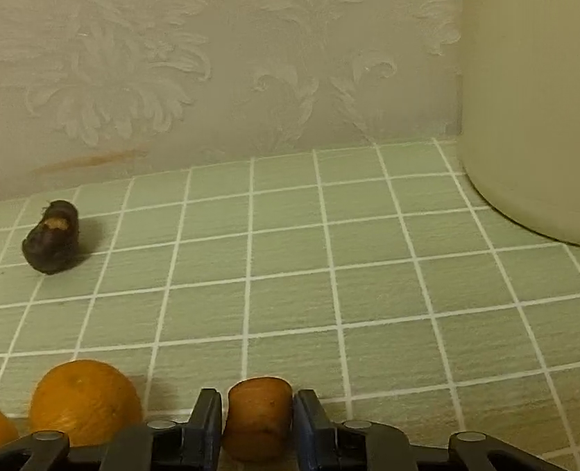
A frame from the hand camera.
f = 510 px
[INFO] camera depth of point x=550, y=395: 16.5 centimetres
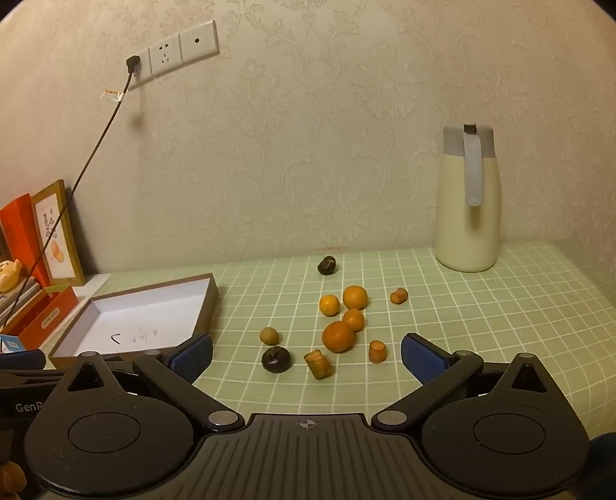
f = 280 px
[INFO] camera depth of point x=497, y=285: 44.0 centimetres
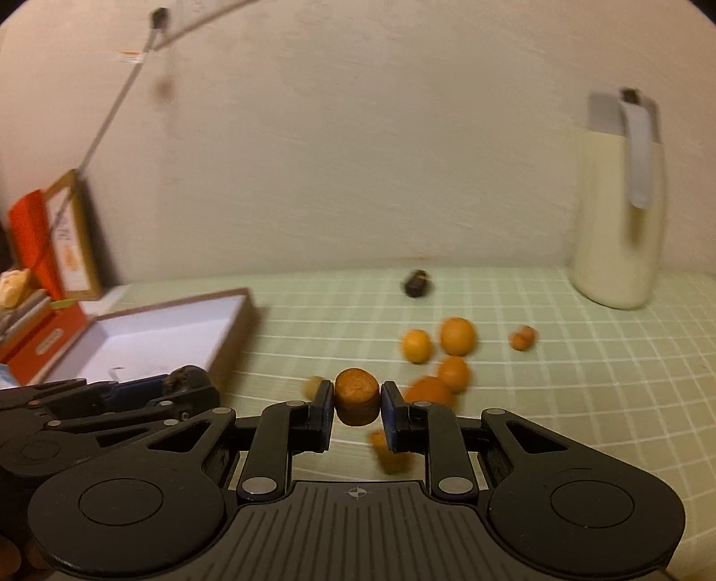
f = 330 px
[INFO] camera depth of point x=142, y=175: 55.0 centimetres
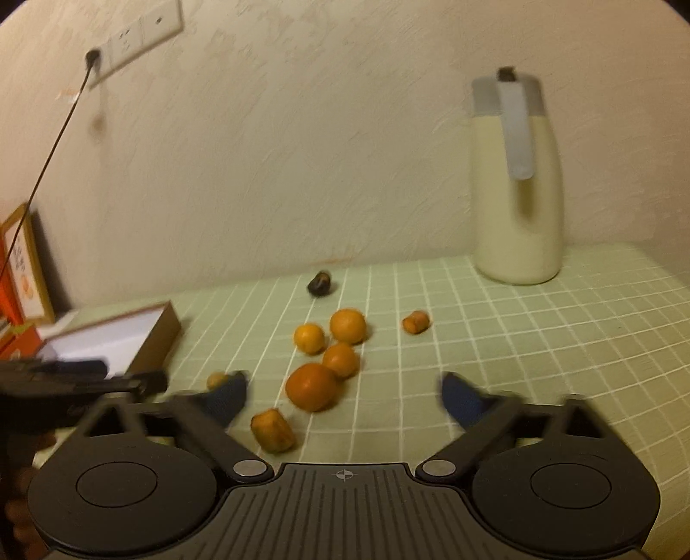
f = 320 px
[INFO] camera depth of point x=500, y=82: 27.0 centimetres
